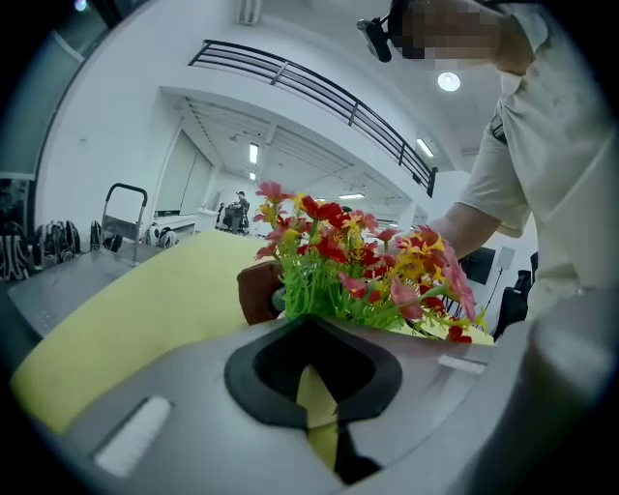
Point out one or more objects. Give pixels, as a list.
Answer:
- flowers (360, 263)
- cloth (254, 291)

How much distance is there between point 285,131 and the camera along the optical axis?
2465 millimetres

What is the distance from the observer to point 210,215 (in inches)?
148.21

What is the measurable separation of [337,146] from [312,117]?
0.637m

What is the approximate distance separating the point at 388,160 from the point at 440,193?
86.93 inches

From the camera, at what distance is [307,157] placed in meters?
3.349

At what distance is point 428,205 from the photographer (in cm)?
337.5

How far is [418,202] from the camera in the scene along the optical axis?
10.490 ft

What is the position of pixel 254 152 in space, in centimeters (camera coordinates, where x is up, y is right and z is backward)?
(216.8, -127.5, -298.8)

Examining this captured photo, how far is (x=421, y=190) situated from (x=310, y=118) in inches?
125.51

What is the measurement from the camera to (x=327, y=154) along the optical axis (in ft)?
9.607

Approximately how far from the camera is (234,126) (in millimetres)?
2506

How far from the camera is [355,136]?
217.0 centimetres

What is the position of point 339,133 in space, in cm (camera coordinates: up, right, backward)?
(185.0, 51.4, -207.6)

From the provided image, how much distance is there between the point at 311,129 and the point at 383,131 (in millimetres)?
1809
